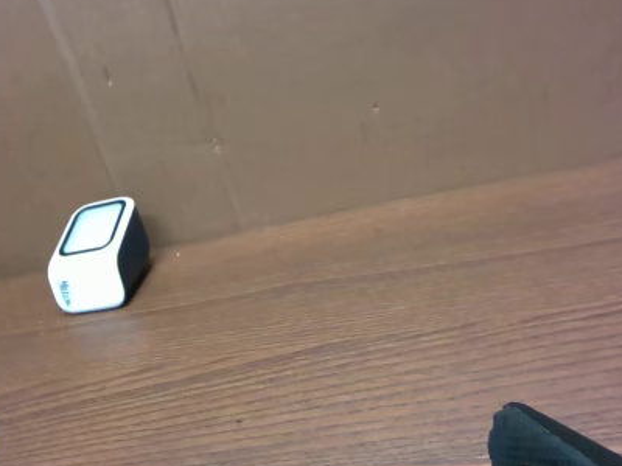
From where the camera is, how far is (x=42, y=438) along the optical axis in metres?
0.37

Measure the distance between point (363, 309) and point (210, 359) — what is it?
0.14 m

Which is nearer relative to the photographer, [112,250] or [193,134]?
[112,250]

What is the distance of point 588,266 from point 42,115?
0.61 m

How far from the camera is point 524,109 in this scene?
0.58 m

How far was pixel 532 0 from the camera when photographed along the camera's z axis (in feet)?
1.75

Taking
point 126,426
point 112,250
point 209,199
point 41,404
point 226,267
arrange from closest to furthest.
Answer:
point 126,426, point 41,404, point 112,250, point 226,267, point 209,199

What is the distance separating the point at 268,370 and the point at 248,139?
308 mm

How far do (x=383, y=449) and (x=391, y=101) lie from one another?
1.283 feet

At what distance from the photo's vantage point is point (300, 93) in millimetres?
579

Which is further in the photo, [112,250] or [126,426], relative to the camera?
[112,250]

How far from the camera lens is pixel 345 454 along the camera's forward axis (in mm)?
309

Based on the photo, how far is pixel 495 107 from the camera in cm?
57.9

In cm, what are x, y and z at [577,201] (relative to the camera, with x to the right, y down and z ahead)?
(26.0, -3.1, 52.9)

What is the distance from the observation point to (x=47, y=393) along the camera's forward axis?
0.42 m

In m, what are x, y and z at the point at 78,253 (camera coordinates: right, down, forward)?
(-0.259, 0.023, 0.535)

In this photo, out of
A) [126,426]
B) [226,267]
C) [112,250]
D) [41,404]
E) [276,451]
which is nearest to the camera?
[276,451]

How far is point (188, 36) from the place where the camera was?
0.56 metres

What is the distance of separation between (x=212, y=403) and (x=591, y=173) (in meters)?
0.47

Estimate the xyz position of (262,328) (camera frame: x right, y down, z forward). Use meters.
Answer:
(-0.045, 0.085, 0.448)

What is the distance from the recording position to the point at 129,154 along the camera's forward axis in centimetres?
61.6

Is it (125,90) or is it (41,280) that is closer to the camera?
(125,90)

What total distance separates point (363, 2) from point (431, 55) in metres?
0.09
